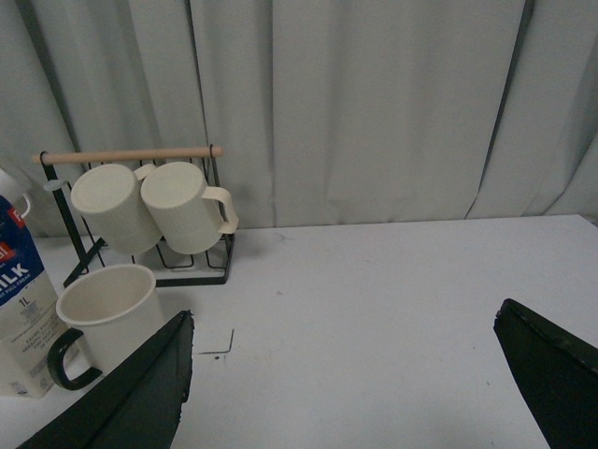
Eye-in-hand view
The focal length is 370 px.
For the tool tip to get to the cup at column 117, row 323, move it 18 cm to the left, 18 cm down and 18 cm forward.
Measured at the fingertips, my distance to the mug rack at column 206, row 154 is 43 cm.
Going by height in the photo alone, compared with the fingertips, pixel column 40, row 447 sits lower.
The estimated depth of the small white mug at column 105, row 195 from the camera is 43 cm.
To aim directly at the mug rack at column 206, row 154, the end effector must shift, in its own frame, down.
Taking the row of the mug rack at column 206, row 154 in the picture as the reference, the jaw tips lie below it.
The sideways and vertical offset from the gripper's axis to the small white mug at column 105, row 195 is 23 cm to the left and 11 cm down.
